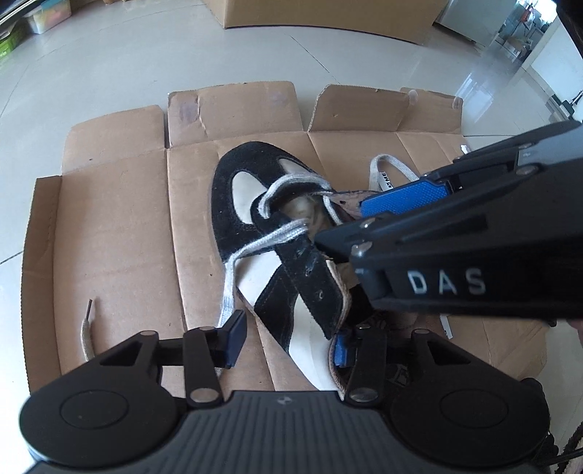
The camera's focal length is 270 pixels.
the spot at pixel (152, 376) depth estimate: 0.069 m
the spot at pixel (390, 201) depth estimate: 0.140 m
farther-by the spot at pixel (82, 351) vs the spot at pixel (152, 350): 0.083 m
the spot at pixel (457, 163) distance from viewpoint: 0.115 m
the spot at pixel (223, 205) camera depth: 0.184 m
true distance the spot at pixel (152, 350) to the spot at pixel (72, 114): 0.379 m
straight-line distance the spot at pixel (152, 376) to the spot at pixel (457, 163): 0.161 m
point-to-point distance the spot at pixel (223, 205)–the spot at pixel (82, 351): 0.166 m
